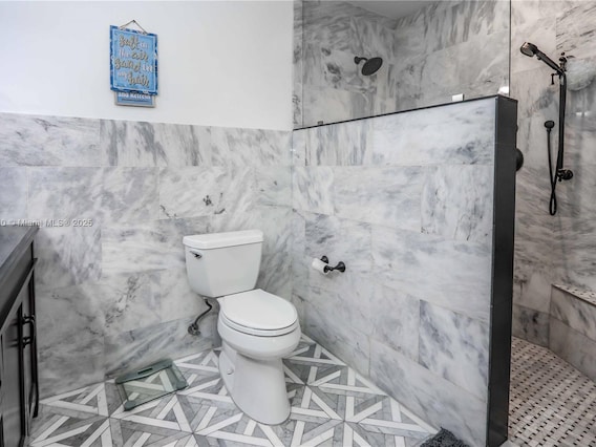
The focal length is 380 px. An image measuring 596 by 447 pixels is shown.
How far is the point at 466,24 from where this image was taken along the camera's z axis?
1820mm

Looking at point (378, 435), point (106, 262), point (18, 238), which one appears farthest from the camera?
point (106, 262)

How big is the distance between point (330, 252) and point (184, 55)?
1.39 meters

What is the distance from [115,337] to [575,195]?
2789 mm

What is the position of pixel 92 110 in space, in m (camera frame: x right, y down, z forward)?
(-1.02, -0.56, 1.89)

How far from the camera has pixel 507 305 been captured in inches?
60.3

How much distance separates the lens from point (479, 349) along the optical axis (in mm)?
1533

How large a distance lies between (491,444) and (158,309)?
68.1 inches

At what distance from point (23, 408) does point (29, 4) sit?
1.69 meters

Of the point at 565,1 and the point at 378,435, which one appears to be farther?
the point at 565,1

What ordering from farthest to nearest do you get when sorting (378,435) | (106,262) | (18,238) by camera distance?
(106,262)
(378,435)
(18,238)

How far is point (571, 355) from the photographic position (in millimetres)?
2266

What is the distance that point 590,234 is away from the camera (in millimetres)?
2306

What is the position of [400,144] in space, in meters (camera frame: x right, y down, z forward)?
(0.48, -0.37, 1.80)

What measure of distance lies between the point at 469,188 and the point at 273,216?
51.6 inches

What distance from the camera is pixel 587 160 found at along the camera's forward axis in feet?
7.52

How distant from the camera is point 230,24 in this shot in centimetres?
224

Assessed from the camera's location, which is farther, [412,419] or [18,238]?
[412,419]

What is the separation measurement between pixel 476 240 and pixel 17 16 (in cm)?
218

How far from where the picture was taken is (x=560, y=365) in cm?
227

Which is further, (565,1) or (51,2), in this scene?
(565,1)

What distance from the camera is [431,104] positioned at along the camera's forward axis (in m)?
1.68

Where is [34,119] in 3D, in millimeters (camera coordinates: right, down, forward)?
(-1212, -480, 1750)
